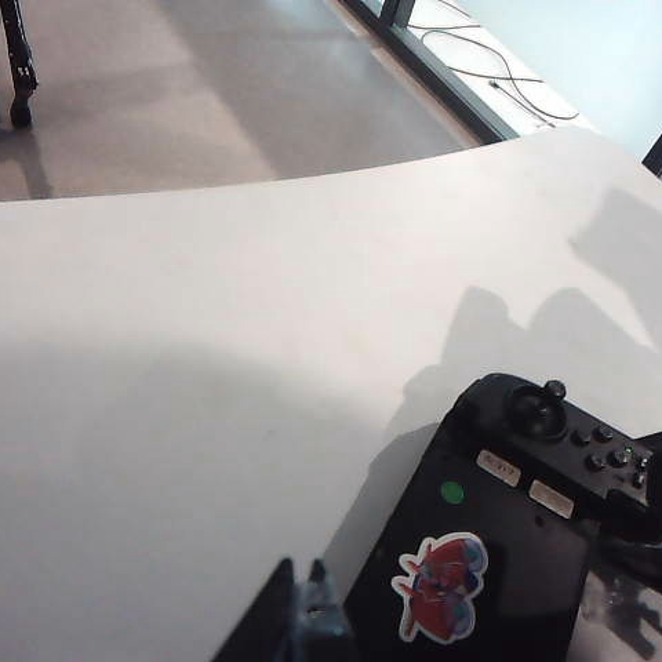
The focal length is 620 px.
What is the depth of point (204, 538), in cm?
25.5
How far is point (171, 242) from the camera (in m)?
0.35
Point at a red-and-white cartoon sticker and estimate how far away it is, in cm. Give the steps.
Position in the image: (440, 586)
Endpoints: (393, 588), (482, 588)
Apparent size = 482 - 393 = 89 px
Real size ~ 3.6 cm
Depth = focal length * real size / apparent size = 620 * 3.6 / 89 = 25.1 cm
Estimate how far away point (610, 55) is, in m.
1.60
